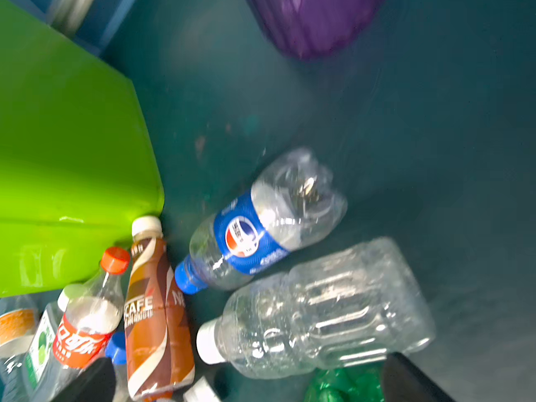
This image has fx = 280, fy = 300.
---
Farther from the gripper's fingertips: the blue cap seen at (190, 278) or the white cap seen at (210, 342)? blue cap
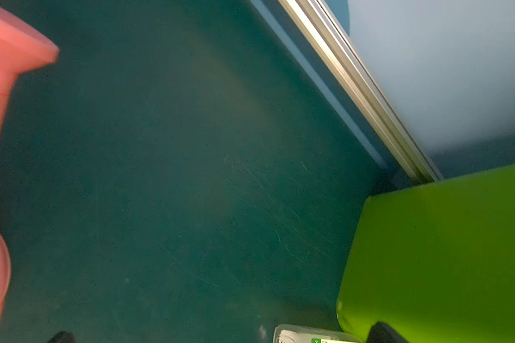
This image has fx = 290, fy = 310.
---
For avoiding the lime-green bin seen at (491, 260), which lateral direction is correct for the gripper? left
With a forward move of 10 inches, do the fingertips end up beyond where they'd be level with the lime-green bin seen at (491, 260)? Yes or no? yes
